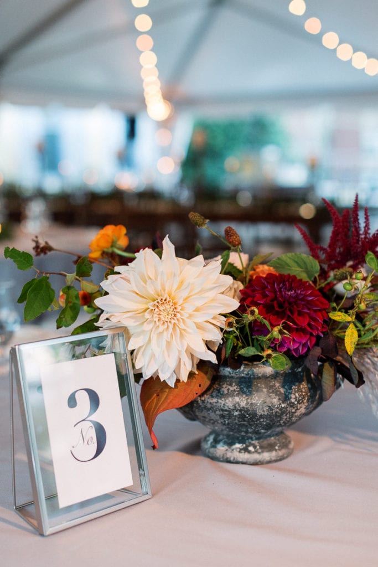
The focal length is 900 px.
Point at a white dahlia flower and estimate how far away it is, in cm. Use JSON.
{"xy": [168, 311], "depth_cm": 87.5}
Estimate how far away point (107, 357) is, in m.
0.904
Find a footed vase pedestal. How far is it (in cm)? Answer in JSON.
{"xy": [254, 411], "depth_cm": 95.8}
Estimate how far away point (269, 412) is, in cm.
96.0
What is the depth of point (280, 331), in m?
0.915
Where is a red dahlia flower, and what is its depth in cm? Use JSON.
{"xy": [286, 309], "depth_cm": 90.4}
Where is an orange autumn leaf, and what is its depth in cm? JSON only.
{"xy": [171, 395], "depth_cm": 92.4}
